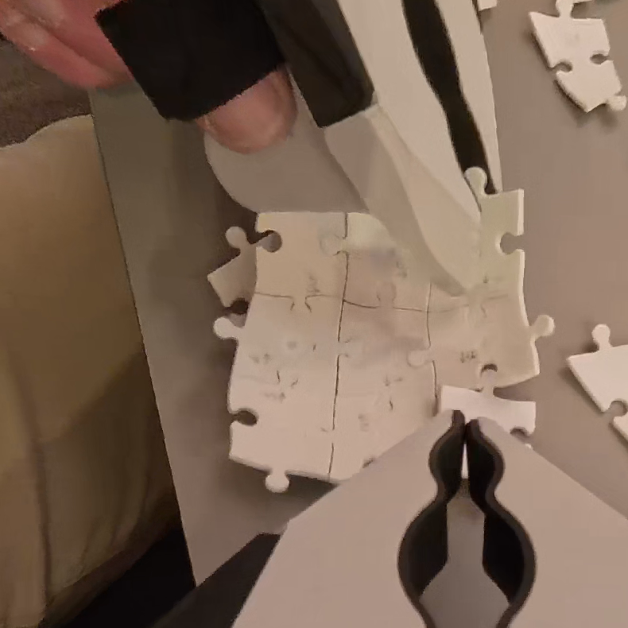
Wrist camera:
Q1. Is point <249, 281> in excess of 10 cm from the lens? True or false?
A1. True.

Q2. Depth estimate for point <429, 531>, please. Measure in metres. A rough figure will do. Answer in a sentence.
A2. Point <429, 531> has a depth from the camera of 0.09 m.

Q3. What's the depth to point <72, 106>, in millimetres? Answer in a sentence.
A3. Measured from the camera, point <72, 106> is 1208 mm away.

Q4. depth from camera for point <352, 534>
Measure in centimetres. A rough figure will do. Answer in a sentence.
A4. Along the camera's viewing axis, point <352, 534> is 9 cm out.

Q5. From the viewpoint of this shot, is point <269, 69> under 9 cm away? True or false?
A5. False.

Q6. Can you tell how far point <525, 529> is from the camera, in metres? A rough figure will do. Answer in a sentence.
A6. In this image, the depth of point <525, 529> is roughly 0.09 m.

